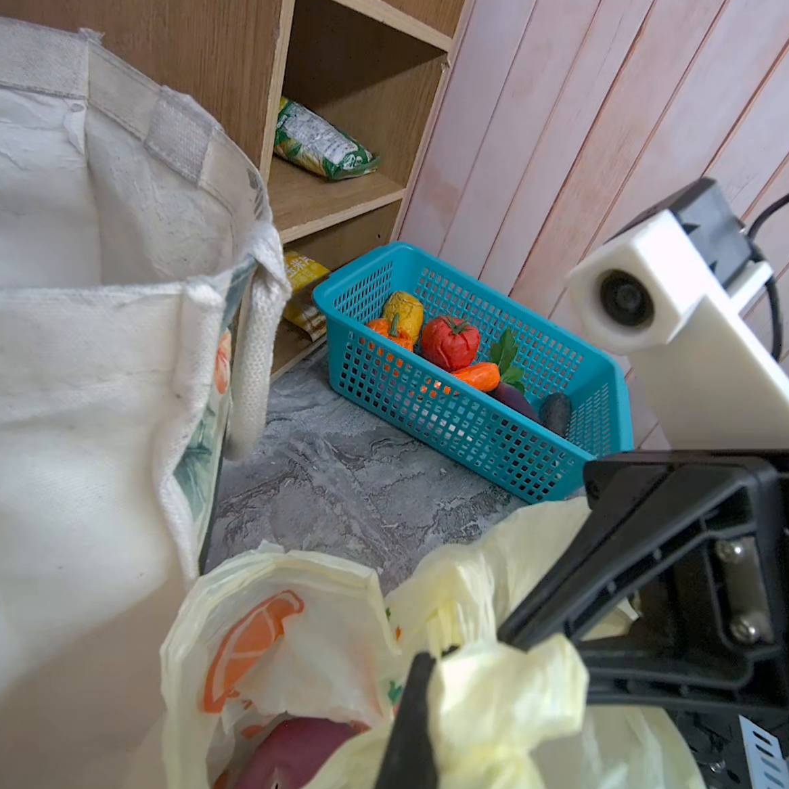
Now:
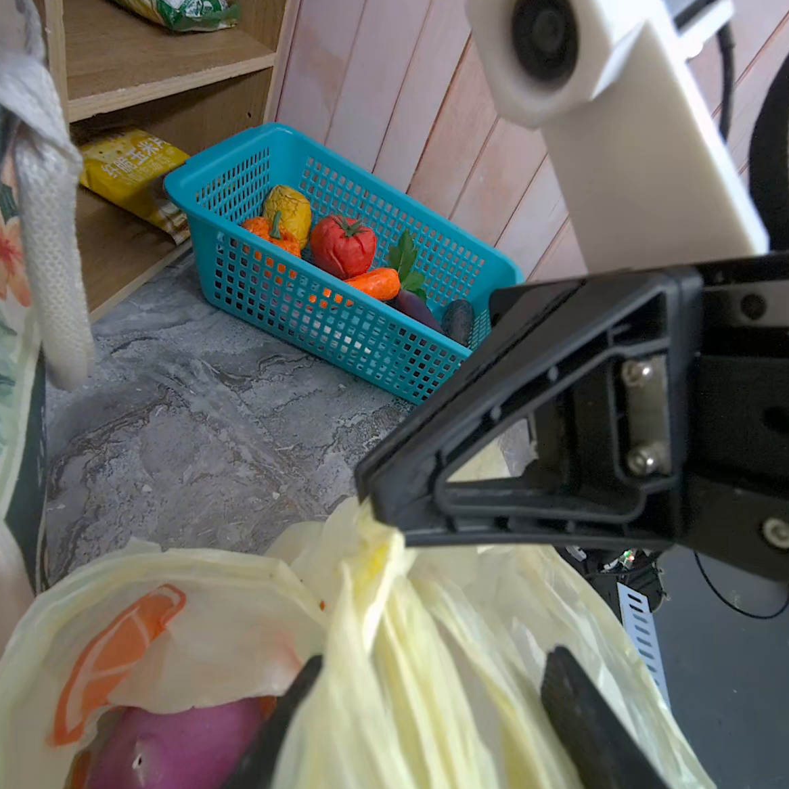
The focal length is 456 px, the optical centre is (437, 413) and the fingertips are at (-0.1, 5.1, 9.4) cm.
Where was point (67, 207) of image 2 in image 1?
[275, 323]
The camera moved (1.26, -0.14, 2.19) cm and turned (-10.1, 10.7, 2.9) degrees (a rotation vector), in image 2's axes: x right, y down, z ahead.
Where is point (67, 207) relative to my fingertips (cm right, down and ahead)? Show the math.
Same point in image 1: (275, 323)
Lens distortion: small
With the camera's turn undone = (275, 323) rotated by (10.1, -10.7, -2.9) degrees = (151, 234)
Shift in x = 151 - 67 = 84 px
Pixels from centre = 151 - 437 = -286 px
Depth = (focal length * move right - pixels from centre * move ahead) / shift = (456 * 1.26 - (-286) * 2.19) / 84 = (574.56 - (-626.34)) / 84 = 1200.9 / 84 = 14.3 cm
Right of the camera ≈ -11.6 cm
Down from the camera ≈ -6.1 cm
From the fingertips = (right, down, depth) - fingertips = (-11.6, -6.1, 14.3) - (-0.1, 5.1, 9.4) = (-11.5, -11.2, 4.9) cm
Would closing now pinch that exact spot? no
